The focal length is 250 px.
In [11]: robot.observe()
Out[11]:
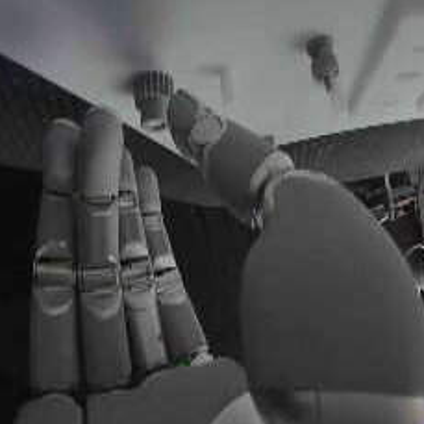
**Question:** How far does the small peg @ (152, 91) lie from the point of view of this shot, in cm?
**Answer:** ~11.6cm

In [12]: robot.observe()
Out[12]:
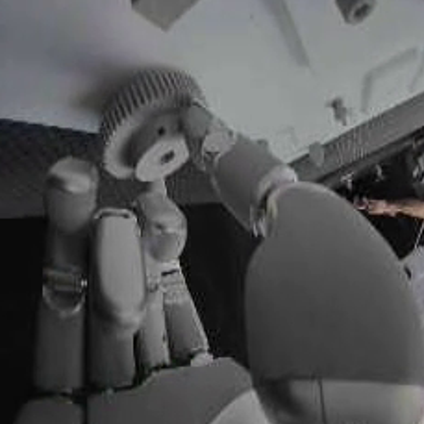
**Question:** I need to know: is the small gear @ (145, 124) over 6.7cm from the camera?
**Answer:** yes

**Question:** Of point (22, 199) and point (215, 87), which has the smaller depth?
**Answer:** point (215, 87)

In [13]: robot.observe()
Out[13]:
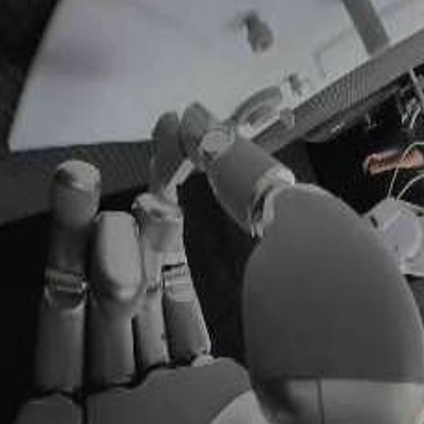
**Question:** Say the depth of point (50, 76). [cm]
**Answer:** ~9.6cm

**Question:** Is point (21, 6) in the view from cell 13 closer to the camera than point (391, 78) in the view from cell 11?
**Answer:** yes

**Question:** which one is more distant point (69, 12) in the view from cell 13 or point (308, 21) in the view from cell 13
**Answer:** point (308, 21) in the view from cell 13

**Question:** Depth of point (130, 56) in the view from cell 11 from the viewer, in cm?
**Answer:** ~10.4cm

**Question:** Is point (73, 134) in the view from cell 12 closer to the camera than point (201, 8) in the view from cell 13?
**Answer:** no

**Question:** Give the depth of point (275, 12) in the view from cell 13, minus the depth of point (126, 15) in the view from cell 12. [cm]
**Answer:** 3.9cm

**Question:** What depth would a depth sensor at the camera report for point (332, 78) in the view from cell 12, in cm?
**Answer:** ~17.1cm

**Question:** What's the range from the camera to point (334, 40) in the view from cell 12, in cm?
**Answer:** ~10.8cm

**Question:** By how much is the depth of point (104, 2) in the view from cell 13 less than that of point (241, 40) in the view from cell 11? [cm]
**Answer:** 2.7cm

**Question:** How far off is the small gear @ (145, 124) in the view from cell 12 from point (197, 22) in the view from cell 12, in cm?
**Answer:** ~4.7cm

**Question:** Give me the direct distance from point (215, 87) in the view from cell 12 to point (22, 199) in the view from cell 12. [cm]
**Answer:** ~16.7cm

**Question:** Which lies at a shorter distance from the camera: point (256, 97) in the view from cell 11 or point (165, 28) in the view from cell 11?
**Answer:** point (165, 28) in the view from cell 11

